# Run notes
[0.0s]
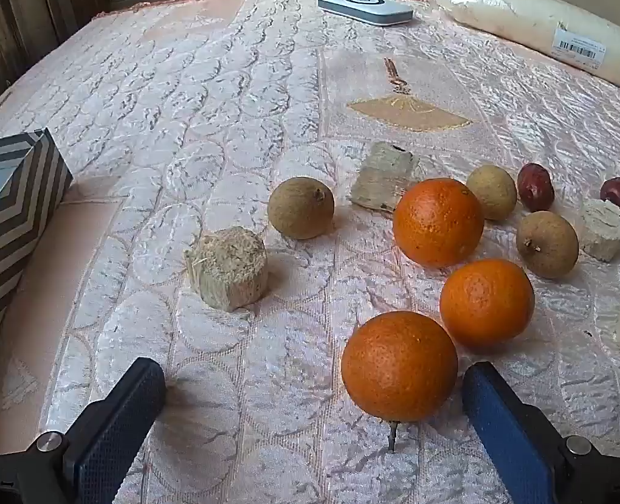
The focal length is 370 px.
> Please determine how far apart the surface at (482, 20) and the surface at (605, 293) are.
31.9 cm
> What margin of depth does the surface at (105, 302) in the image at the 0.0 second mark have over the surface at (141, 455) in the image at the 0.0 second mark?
3.4 cm
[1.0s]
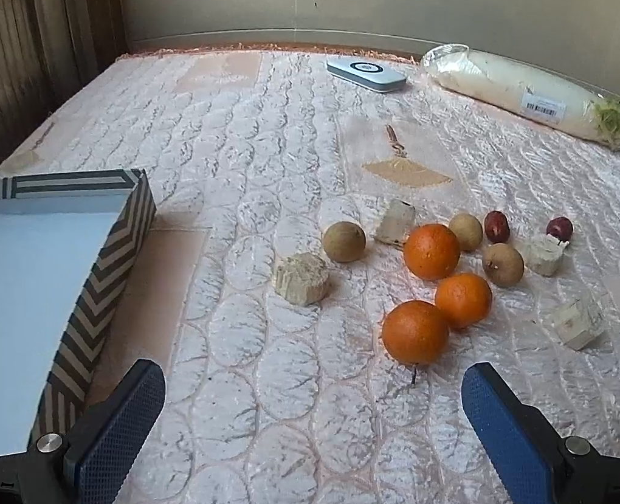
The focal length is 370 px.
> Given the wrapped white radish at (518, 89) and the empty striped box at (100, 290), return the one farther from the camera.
the wrapped white radish
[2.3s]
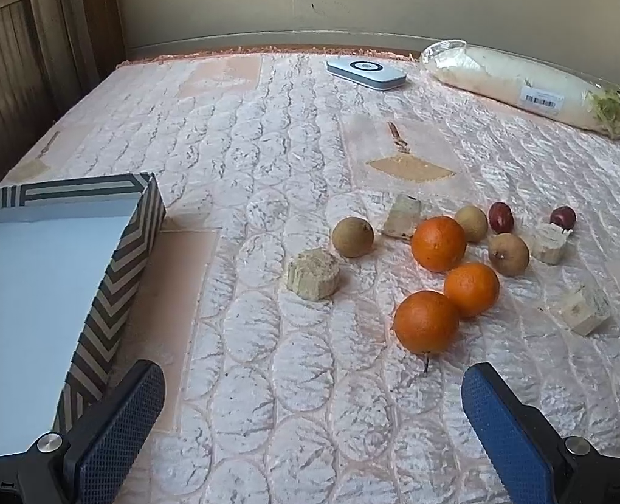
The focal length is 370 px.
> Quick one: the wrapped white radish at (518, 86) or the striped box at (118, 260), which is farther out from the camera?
the wrapped white radish
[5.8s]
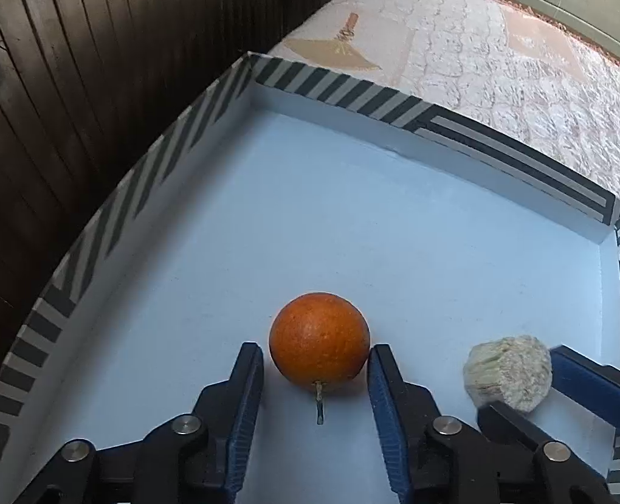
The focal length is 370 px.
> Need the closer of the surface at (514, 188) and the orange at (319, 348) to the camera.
the orange at (319, 348)
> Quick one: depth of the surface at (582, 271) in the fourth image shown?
16.0 cm
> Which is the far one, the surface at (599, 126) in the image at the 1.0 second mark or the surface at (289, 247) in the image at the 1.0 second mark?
the surface at (599, 126) in the image at the 1.0 second mark
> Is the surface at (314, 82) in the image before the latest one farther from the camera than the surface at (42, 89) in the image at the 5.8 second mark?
yes
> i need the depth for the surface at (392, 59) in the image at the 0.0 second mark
26.3 cm
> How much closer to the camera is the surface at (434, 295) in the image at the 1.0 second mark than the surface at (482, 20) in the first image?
9.5 cm
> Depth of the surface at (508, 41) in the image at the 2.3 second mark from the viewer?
66.2 cm
